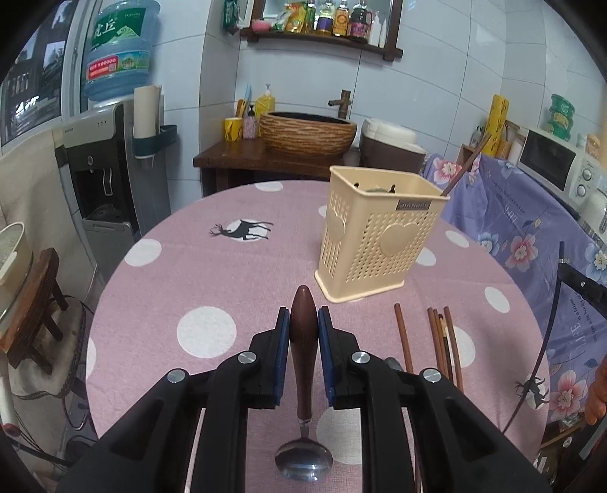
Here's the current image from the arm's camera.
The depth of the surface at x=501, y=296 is 330 mm.
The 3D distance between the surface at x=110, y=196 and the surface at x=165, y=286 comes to 618 mm.
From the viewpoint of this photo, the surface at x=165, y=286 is 267 mm away.
